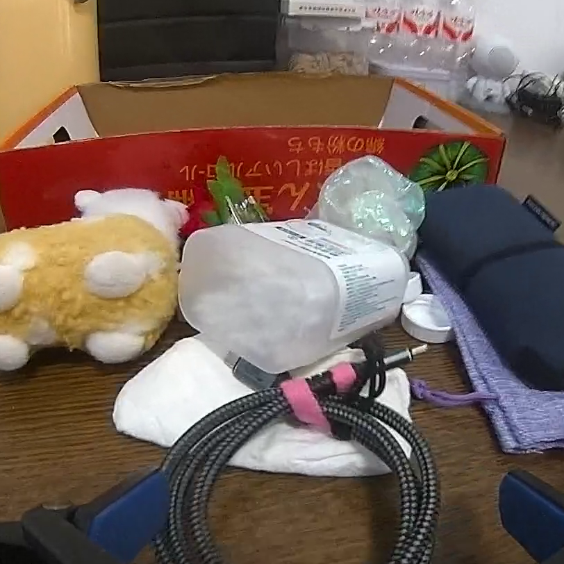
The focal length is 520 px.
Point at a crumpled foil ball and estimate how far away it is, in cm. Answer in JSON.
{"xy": [374, 203], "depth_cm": 24.9}
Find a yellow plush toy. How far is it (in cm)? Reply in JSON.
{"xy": [61, 286], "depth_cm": 18.3}
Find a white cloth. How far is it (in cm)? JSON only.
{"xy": [171, 399], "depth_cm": 18.9}
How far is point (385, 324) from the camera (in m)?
0.242
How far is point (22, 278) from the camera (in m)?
0.177
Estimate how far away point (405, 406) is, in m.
0.203
